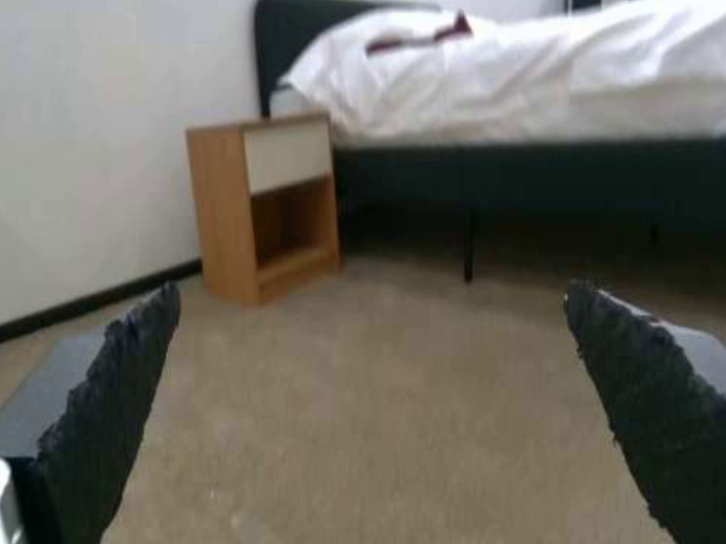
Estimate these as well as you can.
Point <576, 409> has a depth from the camera of 2.9 feet.
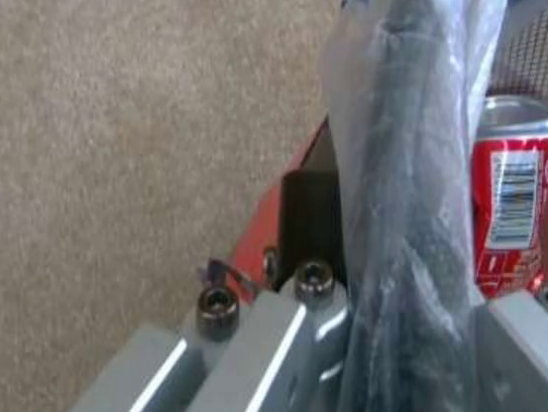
Point <21, 55> has a depth from the camera of 1.3 feet.
